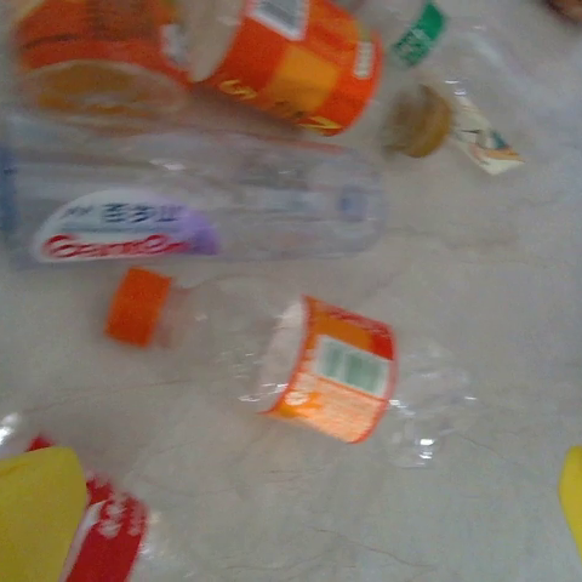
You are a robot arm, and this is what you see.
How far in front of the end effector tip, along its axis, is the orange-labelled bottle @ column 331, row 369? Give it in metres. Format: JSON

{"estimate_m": 0.082}

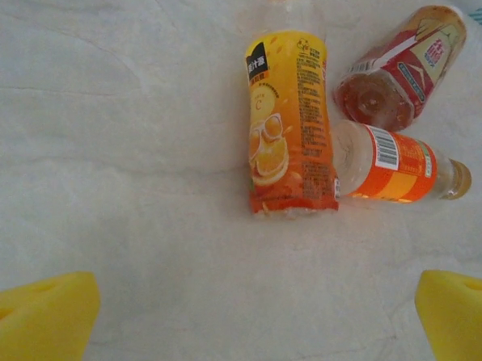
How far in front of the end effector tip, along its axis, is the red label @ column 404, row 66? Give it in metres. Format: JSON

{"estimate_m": 0.191}

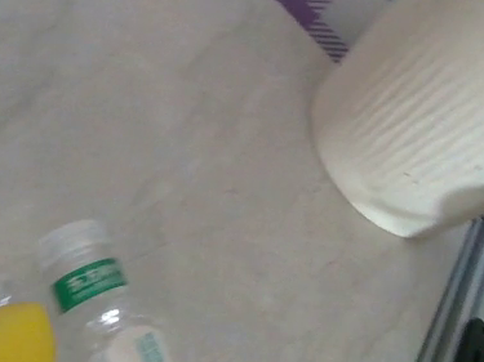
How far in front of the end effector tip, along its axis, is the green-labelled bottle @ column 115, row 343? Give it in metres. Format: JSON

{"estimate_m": 0.126}

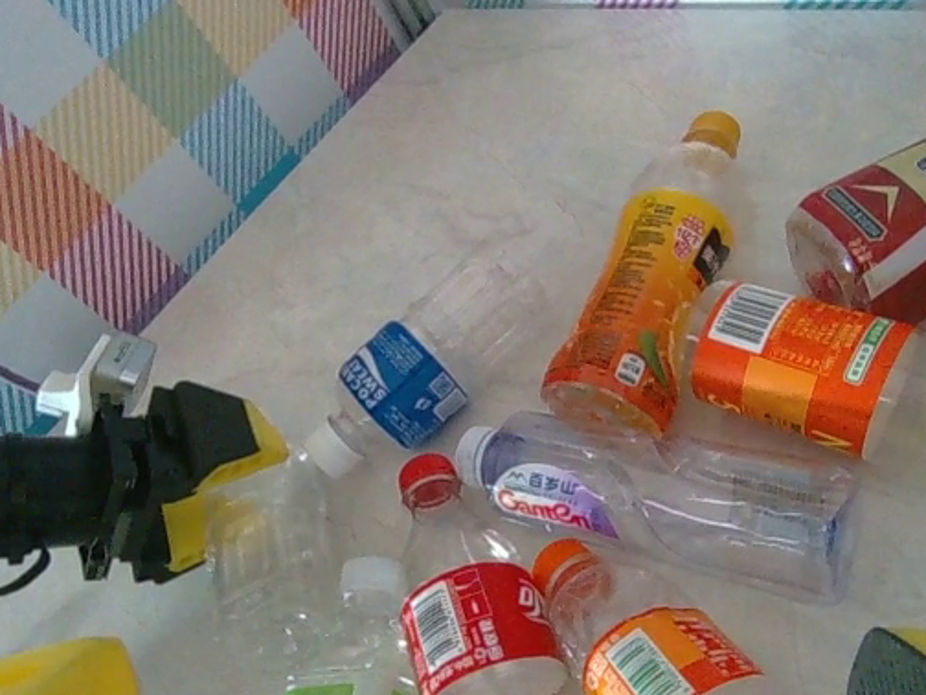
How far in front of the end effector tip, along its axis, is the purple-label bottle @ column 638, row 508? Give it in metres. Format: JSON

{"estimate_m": 0.178}

